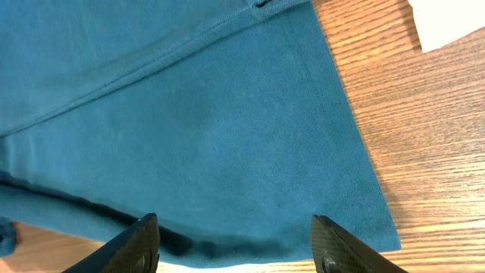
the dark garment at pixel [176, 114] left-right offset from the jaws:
5.6 cm to the left
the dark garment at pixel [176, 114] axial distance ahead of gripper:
12.8 cm
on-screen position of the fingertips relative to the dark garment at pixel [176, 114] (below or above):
below
